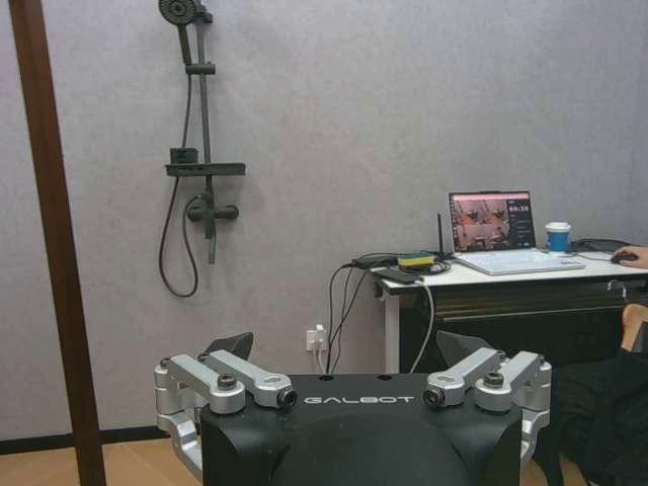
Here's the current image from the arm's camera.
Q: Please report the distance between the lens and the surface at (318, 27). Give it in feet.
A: Approximately 4.9 feet
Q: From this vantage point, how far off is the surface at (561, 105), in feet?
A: Approximately 5.5 feet
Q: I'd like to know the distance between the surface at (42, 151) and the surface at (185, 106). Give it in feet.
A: Approximately 2.7 feet
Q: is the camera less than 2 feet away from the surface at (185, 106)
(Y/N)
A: N
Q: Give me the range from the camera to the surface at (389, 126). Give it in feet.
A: Approximately 5.2 feet
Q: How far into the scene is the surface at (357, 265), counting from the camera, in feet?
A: Approximately 4.6 feet
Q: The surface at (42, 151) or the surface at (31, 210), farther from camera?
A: The surface at (31, 210)
